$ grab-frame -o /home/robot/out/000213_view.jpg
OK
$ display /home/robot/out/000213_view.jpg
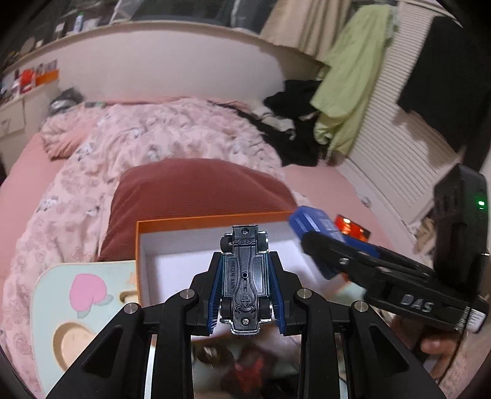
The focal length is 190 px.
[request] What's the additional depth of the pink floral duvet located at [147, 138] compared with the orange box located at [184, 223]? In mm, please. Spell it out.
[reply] Two hundred thirty-three millimetres
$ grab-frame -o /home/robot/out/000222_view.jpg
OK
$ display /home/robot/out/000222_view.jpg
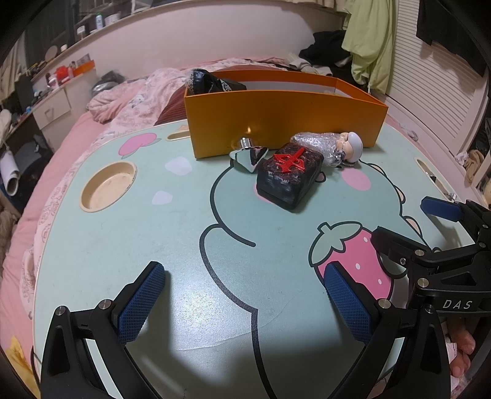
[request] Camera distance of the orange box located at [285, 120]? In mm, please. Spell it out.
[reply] One hundred sixty-four millimetres
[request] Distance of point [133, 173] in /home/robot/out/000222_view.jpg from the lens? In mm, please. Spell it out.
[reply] One hundred seventy-six millimetres
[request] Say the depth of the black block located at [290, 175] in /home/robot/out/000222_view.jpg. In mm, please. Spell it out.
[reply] One hundred thirty millimetres
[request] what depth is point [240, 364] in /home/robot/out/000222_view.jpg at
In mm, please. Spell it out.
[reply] Seventy-seven millimetres
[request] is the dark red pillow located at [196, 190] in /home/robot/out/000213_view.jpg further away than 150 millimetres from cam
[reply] Yes
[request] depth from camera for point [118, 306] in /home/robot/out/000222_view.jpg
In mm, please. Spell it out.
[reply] Sixty-two millimetres
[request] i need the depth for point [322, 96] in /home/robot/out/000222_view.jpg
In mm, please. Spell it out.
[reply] One hundred forty-six millimetres
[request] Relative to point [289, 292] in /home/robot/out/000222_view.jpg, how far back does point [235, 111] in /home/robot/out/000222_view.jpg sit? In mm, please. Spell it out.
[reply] Forty-four millimetres
